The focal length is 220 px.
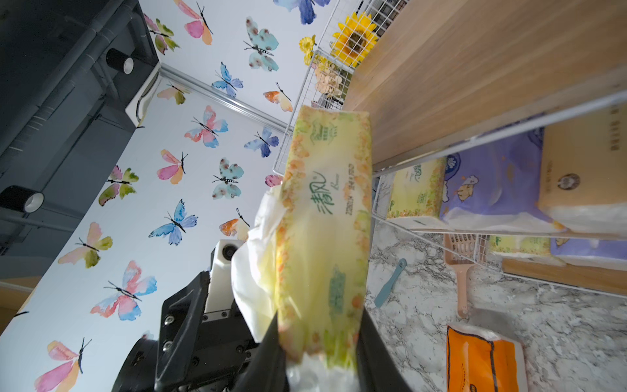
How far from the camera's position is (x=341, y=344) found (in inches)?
2.81

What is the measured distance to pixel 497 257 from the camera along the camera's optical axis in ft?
1.472

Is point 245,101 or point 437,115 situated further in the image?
point 245,101

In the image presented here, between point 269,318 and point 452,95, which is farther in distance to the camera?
point 452,95

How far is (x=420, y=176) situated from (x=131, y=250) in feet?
2.627

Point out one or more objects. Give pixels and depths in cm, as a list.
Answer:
- pale yellow-green plastic-wrapped pack (326, 220): 8.1 cm

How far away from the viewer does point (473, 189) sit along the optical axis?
0.745ft

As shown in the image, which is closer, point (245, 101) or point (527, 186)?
point (527, 186)

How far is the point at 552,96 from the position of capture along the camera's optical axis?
0.079 meters

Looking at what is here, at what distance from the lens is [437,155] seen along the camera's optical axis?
132mm

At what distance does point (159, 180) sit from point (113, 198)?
12.9 cm

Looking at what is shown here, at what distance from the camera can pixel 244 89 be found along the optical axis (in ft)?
2.542

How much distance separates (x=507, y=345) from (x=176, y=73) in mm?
1094

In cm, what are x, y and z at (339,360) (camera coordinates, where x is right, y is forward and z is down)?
(0.8, 7.0, 5.0)

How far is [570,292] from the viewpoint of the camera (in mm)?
341

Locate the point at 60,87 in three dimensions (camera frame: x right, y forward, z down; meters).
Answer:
(-1.943, 1.668, -0.760)

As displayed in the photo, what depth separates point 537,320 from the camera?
36.5 centimetres

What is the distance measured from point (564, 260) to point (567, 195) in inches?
11.56
